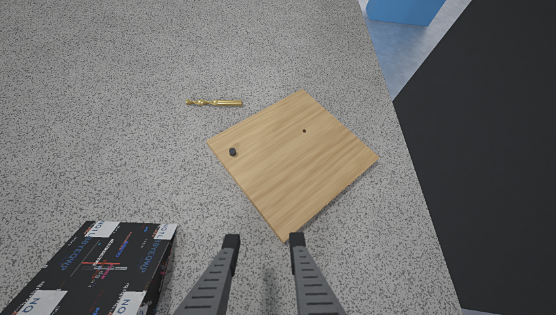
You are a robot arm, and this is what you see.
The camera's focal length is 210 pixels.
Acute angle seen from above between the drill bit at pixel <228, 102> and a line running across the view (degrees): 4
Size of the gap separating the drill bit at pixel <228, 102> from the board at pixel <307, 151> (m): 0.03
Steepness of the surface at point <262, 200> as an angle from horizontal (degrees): 0
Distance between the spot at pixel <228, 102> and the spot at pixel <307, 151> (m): 0.13
